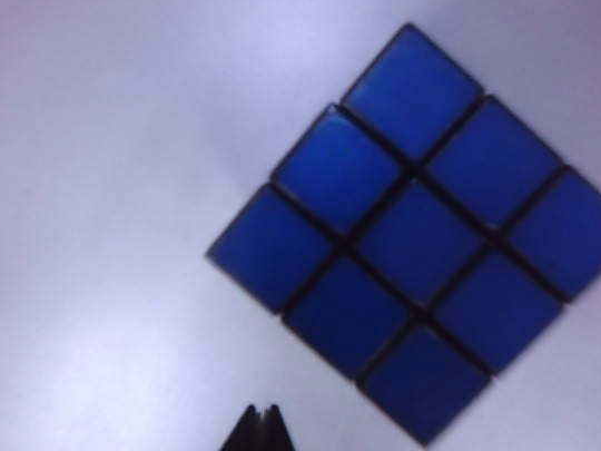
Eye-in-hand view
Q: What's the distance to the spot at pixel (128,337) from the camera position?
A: 162 millimeters.
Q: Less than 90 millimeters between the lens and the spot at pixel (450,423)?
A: No.
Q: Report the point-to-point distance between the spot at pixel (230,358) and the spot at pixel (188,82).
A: 85 millimeters.
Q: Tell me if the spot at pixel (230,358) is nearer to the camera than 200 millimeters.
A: Yes.
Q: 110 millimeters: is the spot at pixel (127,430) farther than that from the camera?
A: Yes.
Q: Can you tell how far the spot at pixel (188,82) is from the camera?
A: 149 millimeters.
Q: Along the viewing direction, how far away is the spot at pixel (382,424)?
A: 161 millimeters.
